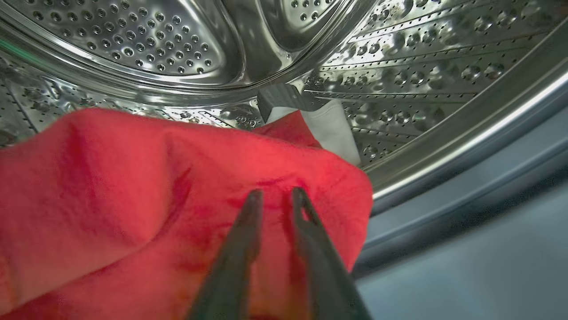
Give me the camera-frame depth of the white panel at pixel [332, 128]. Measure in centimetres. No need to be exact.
23cm
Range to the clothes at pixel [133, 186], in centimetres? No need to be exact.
8cm
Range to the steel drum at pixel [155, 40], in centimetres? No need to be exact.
28cm
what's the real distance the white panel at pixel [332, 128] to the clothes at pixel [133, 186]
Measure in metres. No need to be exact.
0.18m
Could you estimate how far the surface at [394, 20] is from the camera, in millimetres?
246mm
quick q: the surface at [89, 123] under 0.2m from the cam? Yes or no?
yes
